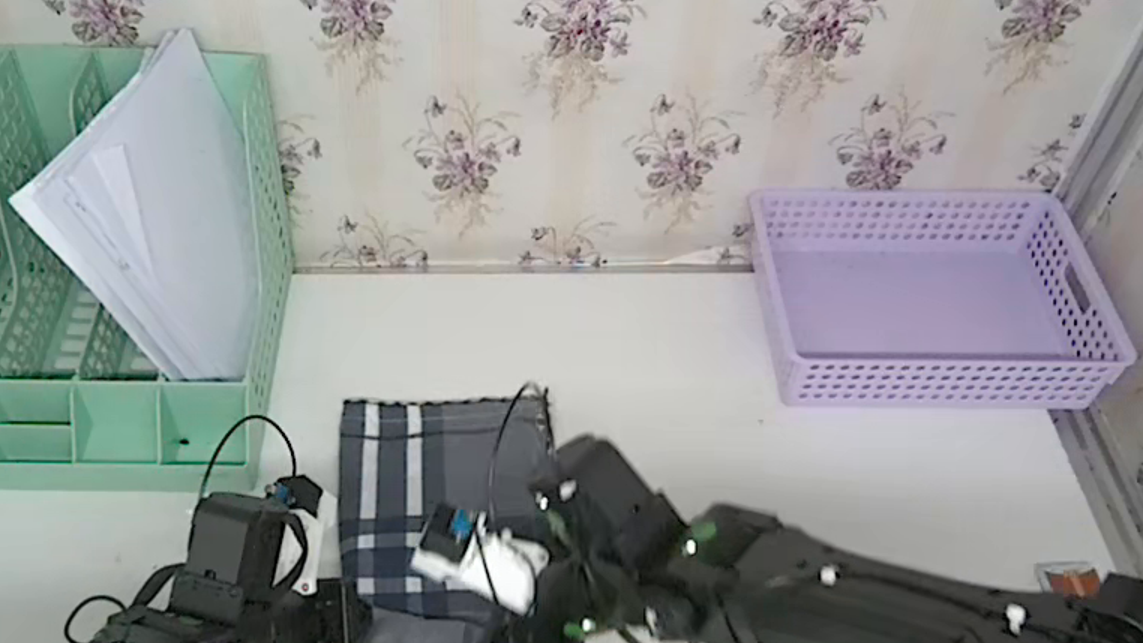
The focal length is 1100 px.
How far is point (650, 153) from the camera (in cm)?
117.2
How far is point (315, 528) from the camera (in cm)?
86.0
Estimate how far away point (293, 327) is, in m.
1.190
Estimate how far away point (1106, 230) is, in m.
1.175
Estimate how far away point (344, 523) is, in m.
1.005
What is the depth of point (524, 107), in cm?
112.0
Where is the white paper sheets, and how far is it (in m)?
(158, 194), 0.963 m
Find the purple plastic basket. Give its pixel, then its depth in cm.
(875, 297), 123.3 cm
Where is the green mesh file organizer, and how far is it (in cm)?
(38, 373), 112.3 cm
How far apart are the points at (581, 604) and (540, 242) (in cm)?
60.2
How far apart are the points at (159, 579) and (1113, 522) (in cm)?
88.1
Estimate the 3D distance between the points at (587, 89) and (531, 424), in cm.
34.5
